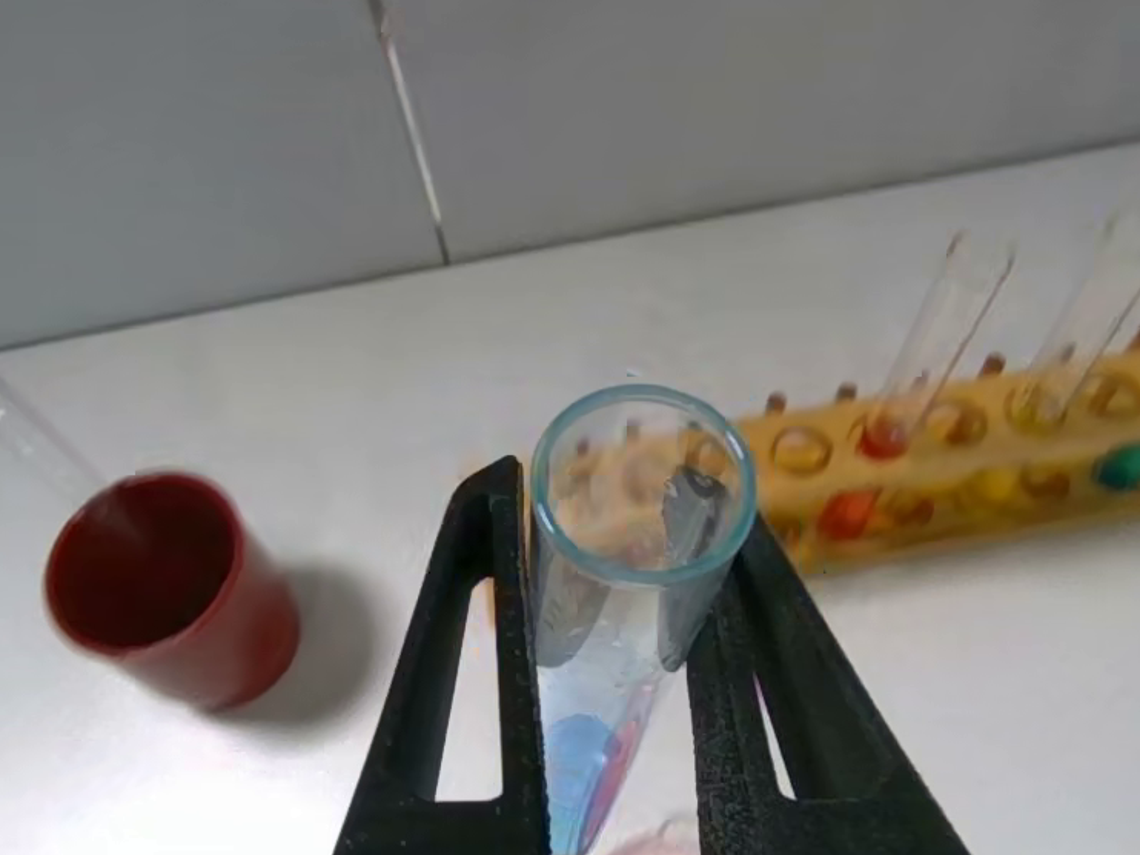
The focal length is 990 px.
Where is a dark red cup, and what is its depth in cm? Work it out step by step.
Position in the image: (169, 600)
Opposite edges: (66, 523), (296, 647)
Size in the image = √((296 − 66)² + (647 − 523)²) = 261 px
Real size ≈ 11.1 cm
Distance from the camera = focal length × real size / size in the image = 990 × 11.1 / 261 = 42.1 cm
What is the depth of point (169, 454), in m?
0.53
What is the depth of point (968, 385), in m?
0.38
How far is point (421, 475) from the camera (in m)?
0.50
